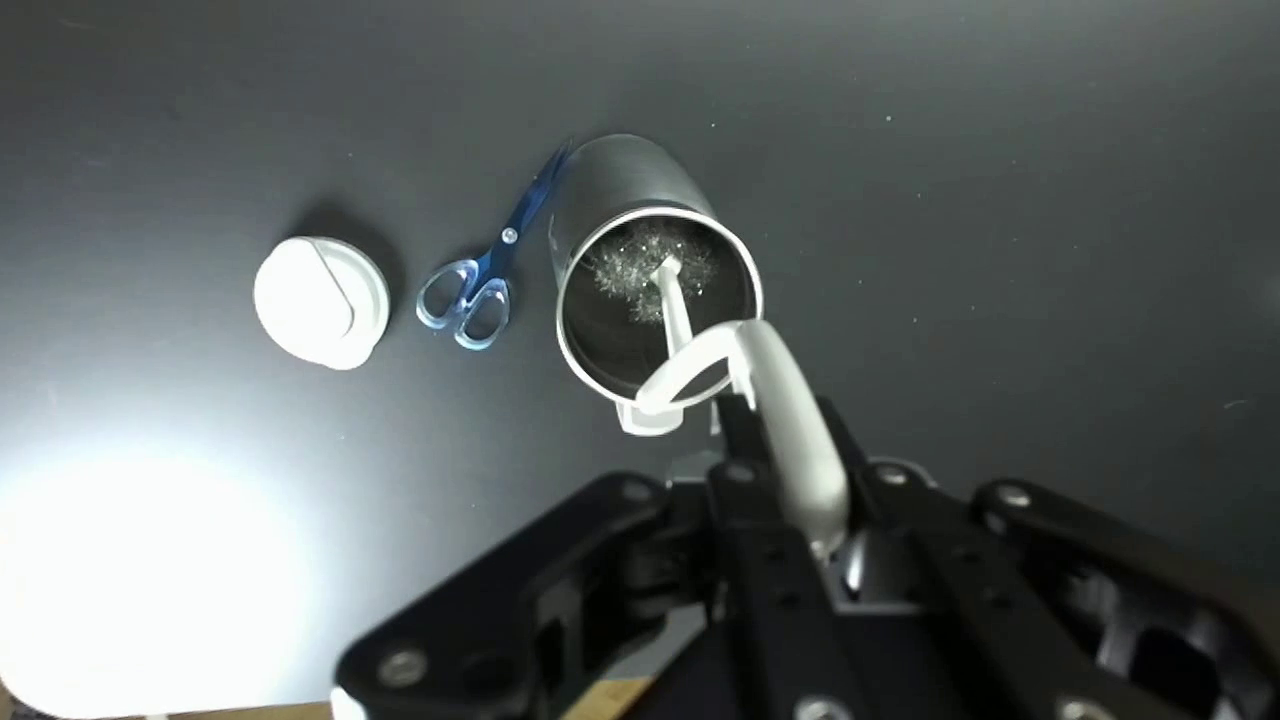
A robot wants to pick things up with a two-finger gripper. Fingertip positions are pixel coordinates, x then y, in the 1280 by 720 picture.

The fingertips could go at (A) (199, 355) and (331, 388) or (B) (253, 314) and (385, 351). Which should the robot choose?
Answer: B

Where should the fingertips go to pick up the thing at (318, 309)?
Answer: [[252, 306], [356, 235]]

